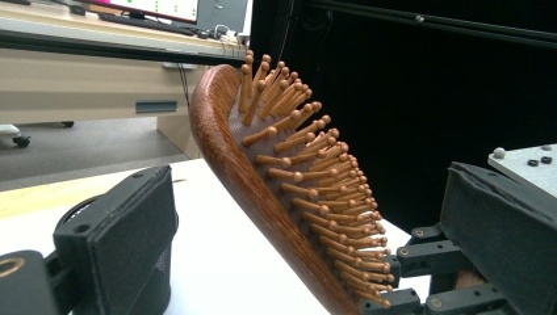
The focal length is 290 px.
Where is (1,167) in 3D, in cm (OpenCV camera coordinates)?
(-131.5, 4.7, 134.5)

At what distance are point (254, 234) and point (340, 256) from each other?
31.2 cm

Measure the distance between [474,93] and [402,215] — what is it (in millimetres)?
590

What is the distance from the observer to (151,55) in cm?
104.6

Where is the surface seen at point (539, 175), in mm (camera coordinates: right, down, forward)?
(139, 9, 151)

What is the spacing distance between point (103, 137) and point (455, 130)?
1.936 meters

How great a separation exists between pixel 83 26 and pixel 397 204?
152.9 cm

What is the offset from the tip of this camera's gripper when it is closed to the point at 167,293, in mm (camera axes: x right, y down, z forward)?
(-119, 126, 164)

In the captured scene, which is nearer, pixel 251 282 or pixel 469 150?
pixel 251 282

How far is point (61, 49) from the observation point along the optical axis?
0.860m

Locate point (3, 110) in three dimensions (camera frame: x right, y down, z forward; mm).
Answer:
(-1067, -180, 1096)

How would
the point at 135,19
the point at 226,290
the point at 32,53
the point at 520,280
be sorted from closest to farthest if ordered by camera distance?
the point at 520,280, the point at 226,290, the point at 32,53, the point at 135,19

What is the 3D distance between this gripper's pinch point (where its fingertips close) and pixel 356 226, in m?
0.030

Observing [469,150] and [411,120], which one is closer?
[469,150]

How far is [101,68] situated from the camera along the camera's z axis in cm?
122.7

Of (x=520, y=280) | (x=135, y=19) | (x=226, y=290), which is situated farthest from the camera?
(x=135, y=19)

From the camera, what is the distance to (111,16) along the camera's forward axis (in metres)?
1.385

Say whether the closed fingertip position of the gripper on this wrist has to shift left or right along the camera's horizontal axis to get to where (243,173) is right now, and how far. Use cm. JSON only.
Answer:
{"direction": "left", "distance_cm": 2.0}

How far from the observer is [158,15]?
5.088ft

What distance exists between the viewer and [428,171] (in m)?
1.185

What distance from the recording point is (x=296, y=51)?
1.448 metres

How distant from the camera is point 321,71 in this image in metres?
1.490

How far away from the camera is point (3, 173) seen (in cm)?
130.6

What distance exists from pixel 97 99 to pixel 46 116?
0.672ft

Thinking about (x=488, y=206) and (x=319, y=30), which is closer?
(x=488, y=206)

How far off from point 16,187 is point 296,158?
1.642 metres

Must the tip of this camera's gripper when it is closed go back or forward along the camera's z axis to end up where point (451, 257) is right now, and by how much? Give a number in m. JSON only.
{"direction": "forward", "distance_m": 0.070}
